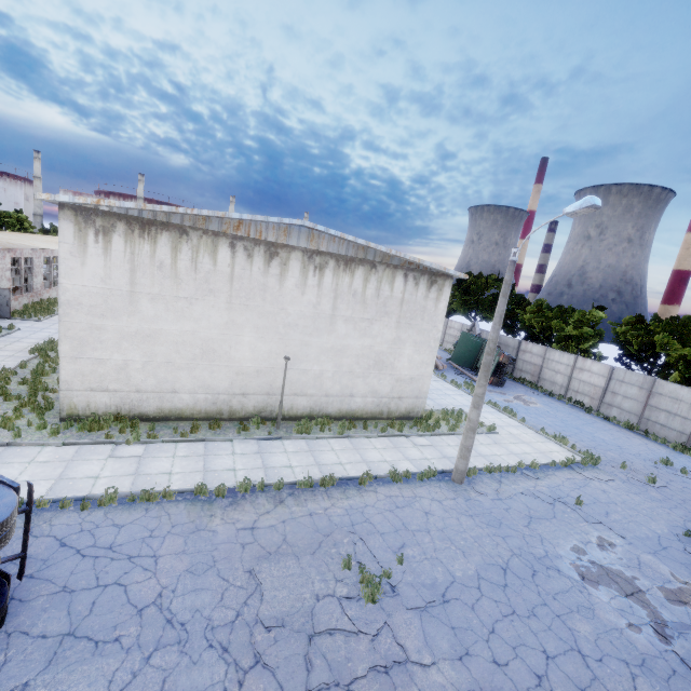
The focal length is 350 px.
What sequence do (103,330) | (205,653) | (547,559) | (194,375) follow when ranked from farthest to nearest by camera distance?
(194,375)
(103,330)
(547,559)
(205,653)

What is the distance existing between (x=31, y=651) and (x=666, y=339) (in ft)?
114

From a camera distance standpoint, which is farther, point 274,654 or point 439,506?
point 439,506

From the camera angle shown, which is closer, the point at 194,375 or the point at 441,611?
the point at 441,611

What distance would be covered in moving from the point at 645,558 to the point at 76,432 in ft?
64.7

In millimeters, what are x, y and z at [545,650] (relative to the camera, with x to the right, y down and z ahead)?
(4343, 6614, 7492)

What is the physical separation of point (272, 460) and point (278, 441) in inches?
59.6

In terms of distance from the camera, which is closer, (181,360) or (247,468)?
(247,468)

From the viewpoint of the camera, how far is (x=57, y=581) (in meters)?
7.25

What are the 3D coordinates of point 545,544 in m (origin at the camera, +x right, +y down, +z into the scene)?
(6.28, 6.24, 10.83)

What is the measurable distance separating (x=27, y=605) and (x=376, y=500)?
344 inches

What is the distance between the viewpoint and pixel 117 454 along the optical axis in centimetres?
1173

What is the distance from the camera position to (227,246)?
13.7m

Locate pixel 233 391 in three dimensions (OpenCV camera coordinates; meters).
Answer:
(-4.91, 2.02, 15.20)

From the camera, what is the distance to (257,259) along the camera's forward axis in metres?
14.2

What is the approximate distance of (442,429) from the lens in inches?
727

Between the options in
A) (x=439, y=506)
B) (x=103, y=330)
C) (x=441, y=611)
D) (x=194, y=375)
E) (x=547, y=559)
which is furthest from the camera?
(x=194, y=375)

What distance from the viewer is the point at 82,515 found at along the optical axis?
9031 millimetres

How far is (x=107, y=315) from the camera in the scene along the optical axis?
1286cm

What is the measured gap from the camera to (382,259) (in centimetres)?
1609

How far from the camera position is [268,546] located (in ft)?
29.6

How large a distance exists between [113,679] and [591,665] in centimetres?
930

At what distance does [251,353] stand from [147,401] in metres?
4.50
